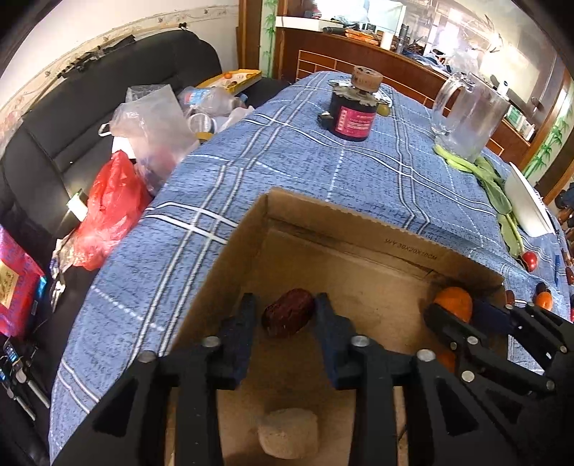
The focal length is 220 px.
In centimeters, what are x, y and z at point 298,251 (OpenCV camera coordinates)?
(0.9, 0.7, 15.2)

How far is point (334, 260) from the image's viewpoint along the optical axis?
15.1 centimetres

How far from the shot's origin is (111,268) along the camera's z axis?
4.95 inches

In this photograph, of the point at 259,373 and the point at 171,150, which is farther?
the point at 171,150

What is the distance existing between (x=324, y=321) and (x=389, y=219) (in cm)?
11.1

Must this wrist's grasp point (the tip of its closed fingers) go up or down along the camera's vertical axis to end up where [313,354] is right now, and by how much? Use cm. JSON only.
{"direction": "down", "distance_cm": 3.2}

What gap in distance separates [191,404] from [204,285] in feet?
0.19

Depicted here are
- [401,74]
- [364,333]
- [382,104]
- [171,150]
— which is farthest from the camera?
[401,74]

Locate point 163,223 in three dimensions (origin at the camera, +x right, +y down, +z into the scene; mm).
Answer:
(-90, -13, 144)

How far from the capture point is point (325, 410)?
98mm

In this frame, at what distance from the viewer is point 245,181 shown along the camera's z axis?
0.558 feet

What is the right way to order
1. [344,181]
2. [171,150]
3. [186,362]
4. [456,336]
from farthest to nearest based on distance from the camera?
[171,150] > [344,181] > [456,336] > [186,362]

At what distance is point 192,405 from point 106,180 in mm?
519

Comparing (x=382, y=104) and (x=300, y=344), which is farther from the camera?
(x=382, y=104)

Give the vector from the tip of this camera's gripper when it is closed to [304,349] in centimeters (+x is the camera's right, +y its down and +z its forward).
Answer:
(1.1, 2.9, -1.2)

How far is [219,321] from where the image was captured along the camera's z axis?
0.12 m

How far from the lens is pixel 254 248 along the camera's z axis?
14.3 cm

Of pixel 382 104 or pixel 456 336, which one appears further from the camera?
pixel 382 104

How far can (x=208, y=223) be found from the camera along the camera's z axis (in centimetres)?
14.9

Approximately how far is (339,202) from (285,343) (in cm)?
10.7

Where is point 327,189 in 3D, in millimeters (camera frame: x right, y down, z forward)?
(33, -41, 171)

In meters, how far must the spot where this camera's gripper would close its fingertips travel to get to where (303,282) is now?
0.02

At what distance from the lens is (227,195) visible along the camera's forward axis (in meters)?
0.16

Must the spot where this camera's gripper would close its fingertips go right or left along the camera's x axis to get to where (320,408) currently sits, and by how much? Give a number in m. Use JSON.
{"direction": "right", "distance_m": 0.020}

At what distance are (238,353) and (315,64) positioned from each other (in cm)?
106.8

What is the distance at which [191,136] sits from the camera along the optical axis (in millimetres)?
532

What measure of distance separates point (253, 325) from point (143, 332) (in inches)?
2.94
